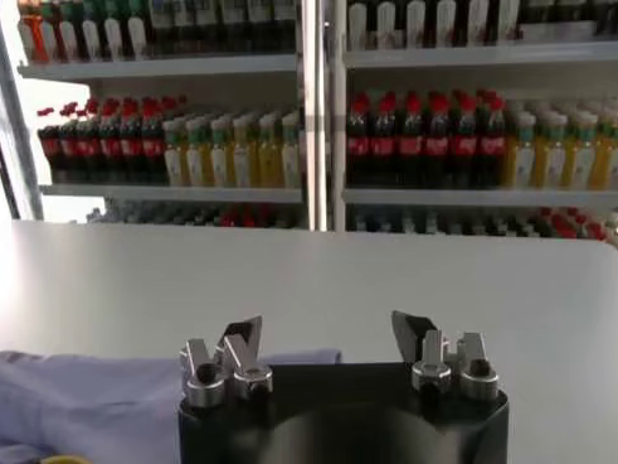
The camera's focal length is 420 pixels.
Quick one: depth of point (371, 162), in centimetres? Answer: 116.2
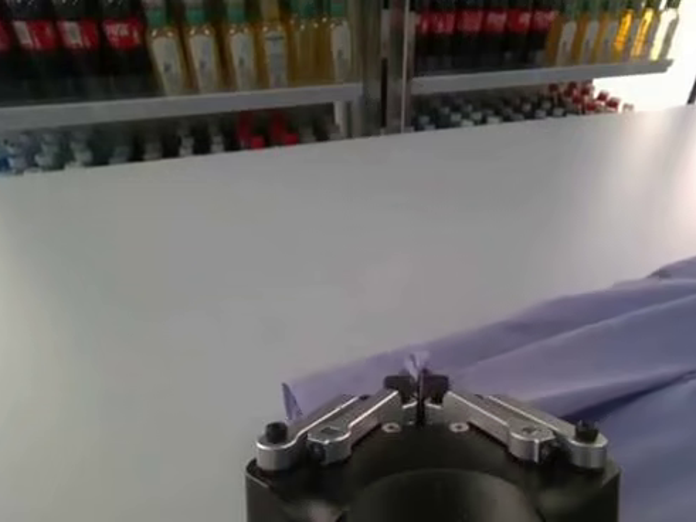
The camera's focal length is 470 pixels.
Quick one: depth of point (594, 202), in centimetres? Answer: 46.2
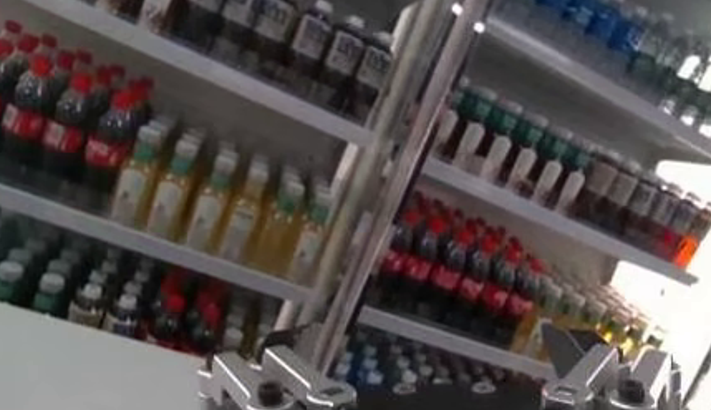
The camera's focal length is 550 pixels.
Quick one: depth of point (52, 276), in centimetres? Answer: 110.0
